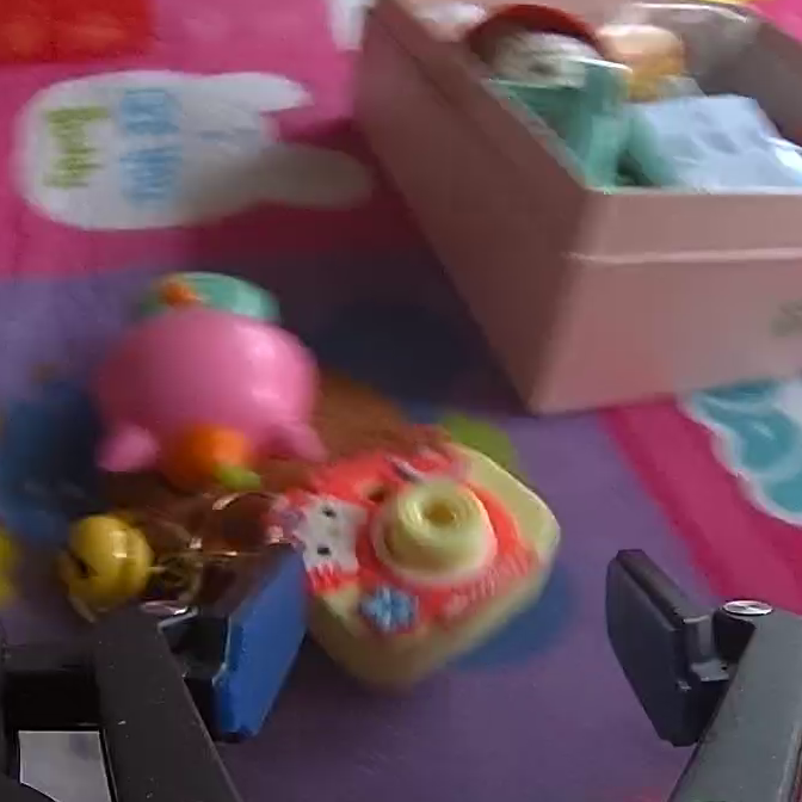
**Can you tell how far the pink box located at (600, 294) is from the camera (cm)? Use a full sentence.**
The pink box located at (600, 294) has a depth from the camera of 21.7 cm.

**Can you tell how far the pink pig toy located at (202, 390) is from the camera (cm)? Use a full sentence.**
The pink pig toy located at (202, 390) has a depth from the camera of 18.5 cm.

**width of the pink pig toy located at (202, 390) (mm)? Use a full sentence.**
The width of the pink pig toy located at (202, 390) is 51 mm.

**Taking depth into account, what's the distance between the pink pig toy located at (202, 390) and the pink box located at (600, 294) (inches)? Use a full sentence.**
The segment joining the pink pig toy located at (202, 390) and the pink box located at (600, 294) has a length of 3.9 in.

